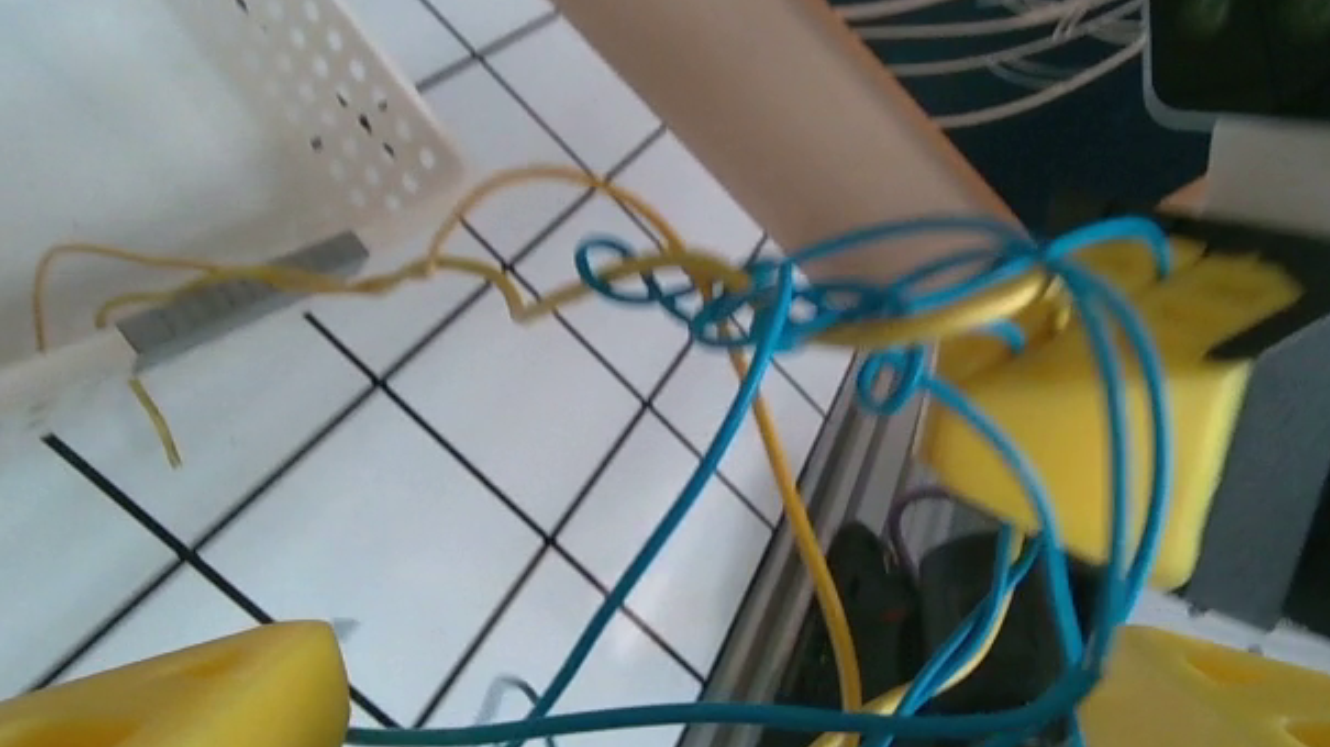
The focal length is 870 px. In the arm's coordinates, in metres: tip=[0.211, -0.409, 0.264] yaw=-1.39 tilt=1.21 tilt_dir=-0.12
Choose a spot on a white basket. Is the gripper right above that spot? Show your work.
White basket: at (203, 108)
Going straight down, the gripper lands: below the picture
Gap right in the picture ≈ -0.085 m
Gap up in the picture ≈ 0.274 m
Picture right, in the arm's axes = (cos(yaw), sin(yaw)) = (cos(-1.39), sin(-1.39)) = (0.180, -0.984)
Picture up, in the arm's axes = (-sin(yaw), cos(yaw)) = (0.984, 0.180)
Move = gap right * picture right + gap up * picture up = -0.085 * (0.180, -0.984) + 0.274 * (0.984, 0.180) = (0.254, 0.133) m
Target = tip + move = (0.211, -0.409) + (0.254, 0.133) = (0.465, -0.276) m
Distance to move = sqrt(0.254^2 + 0.133^2) = 0.287 m
Lined up (within 0.02 m)? 0.287 >= 0.02, so no
